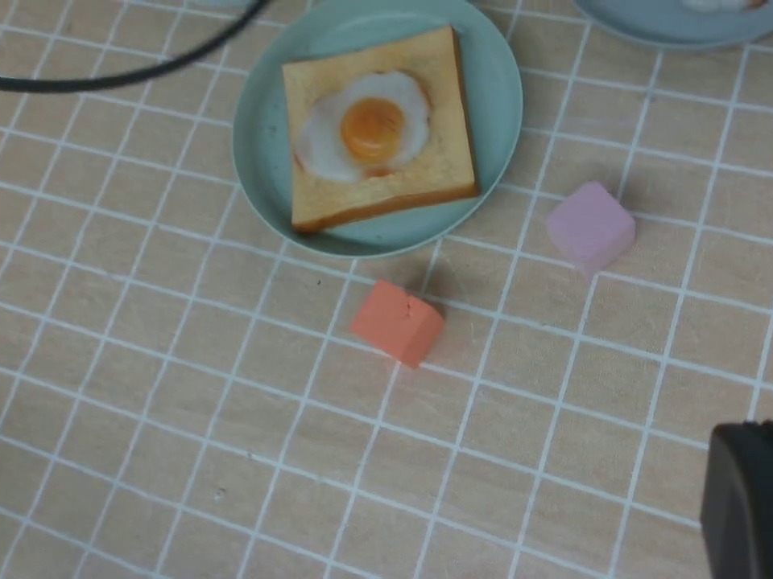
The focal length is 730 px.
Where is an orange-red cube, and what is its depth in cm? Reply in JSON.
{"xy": [396, 322], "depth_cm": 39.8}
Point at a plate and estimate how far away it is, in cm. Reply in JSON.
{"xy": [349, 25], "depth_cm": 49.0}
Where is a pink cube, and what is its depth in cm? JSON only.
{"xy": [589, 223], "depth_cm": 39.2}
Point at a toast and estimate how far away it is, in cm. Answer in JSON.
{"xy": [431, 182], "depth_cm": 43.4}
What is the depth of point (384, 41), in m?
0.49
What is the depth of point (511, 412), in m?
0.41
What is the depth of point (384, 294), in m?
0.40
